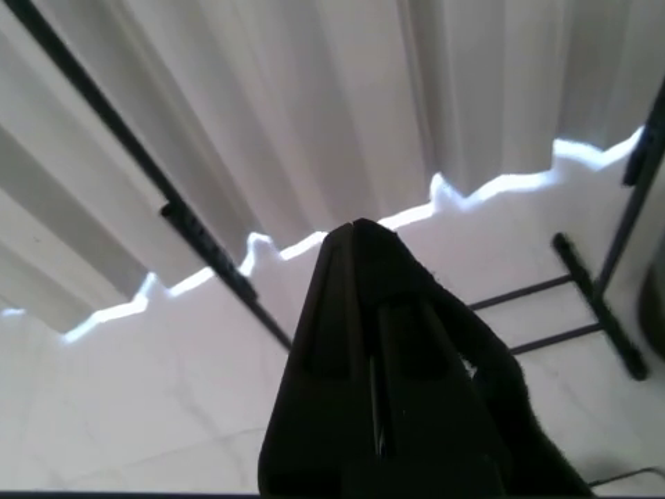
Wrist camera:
whats closer to the camera point (207,39) or point (568,413)
Point (207,39).
In this picture, how far from the camera is point (6,449)?
I'd estimate 1303 millimetres.
Check whether the distance from the camera to point (557,110) is below 1800 millimetres.
Yes
What's the as-the-crow-flies distance from point (180,467) to point (207,39)?
About 1042 millimetres.
need distance point (568,413) to point (596,72)
Just about 840 millimetres.
In this picture, how far from the camera is point (180,467)?
About 1167 millimetres.
Range to point (158,416)?
I'd estimate 1252 millimetres.
